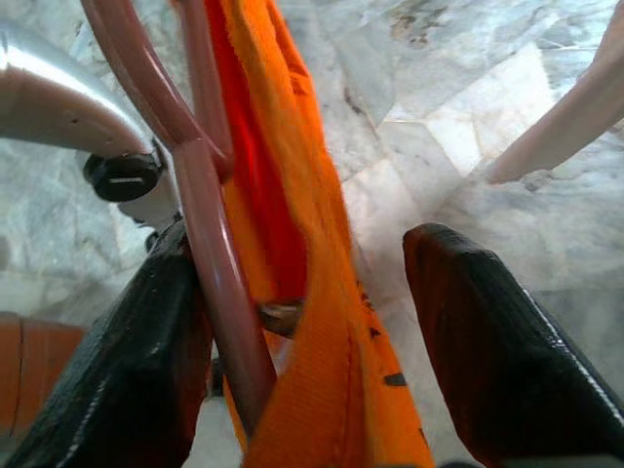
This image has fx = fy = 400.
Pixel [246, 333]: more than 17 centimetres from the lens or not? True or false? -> false
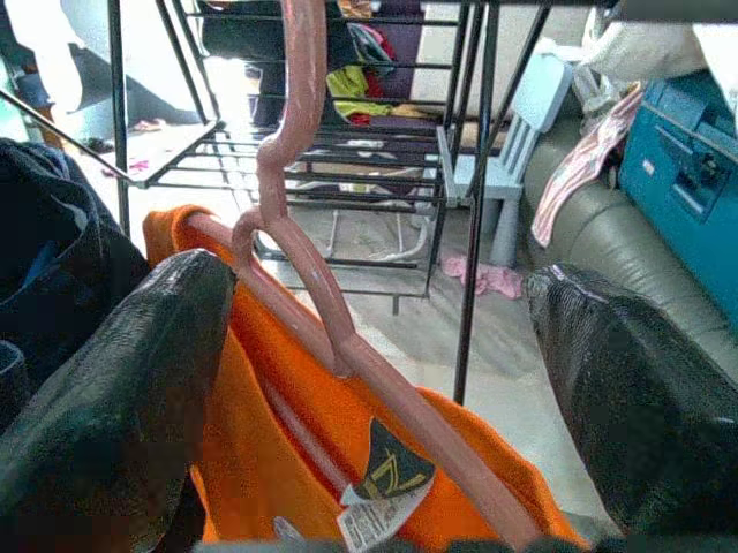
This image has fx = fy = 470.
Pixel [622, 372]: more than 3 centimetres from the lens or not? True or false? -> true
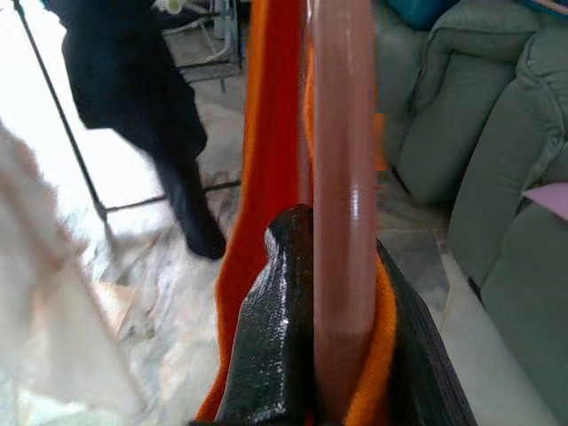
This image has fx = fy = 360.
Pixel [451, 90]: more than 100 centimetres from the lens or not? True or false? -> false
